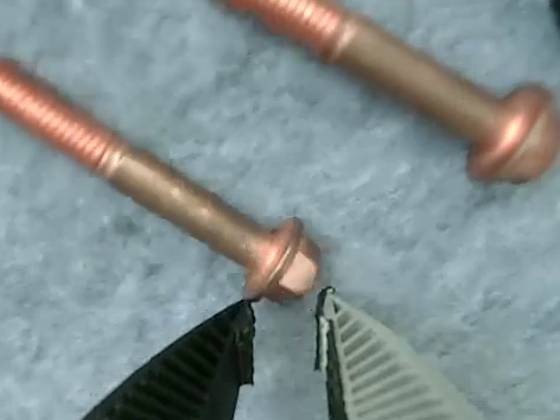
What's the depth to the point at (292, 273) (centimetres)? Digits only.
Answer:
11.4
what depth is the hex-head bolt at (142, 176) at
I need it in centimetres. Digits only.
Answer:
11.1
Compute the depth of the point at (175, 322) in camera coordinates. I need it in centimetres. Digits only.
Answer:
13.3
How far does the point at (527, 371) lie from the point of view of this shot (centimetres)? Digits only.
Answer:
14.3
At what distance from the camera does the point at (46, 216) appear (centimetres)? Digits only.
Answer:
11.9
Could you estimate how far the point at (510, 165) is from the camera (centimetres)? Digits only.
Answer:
10.3
